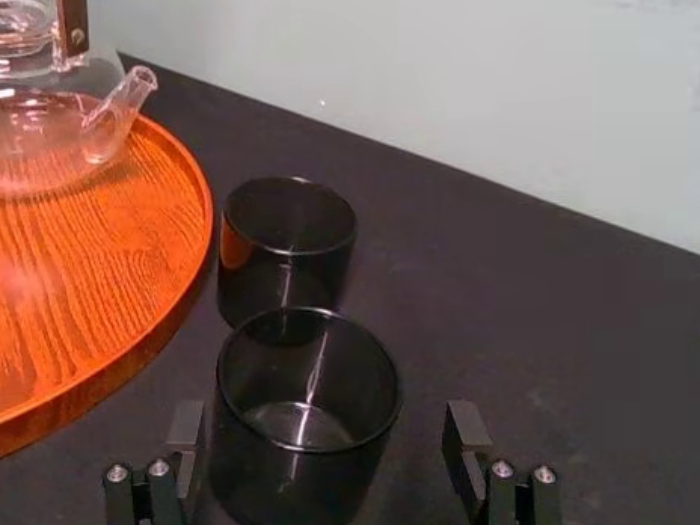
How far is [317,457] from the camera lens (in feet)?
0.614

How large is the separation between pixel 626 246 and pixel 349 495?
30.4 cm

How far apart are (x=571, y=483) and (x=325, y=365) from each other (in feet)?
0.383

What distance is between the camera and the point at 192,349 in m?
0.284

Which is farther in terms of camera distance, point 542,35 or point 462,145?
point 462,145

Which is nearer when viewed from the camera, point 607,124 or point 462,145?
point 607,124

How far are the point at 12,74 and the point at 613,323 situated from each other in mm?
366

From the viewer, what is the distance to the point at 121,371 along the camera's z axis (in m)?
0.255

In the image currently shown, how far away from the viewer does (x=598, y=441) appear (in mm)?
284

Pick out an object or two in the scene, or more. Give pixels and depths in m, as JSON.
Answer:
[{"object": "round orange-brown wooden tray", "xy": [0, 307], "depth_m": 0.275}]

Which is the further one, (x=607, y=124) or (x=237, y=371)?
(x=607, y=124)

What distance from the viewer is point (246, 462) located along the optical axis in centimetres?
19.8

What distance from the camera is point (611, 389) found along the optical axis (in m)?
0.312

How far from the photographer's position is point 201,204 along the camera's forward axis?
1.192 ft

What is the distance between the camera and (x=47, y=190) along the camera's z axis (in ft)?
1.102

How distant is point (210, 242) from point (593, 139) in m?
0.284

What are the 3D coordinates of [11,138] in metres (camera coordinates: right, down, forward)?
(-0.187, -0.069, 0.311)

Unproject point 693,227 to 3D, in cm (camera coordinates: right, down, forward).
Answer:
(24.4, -2.6, 43.9)
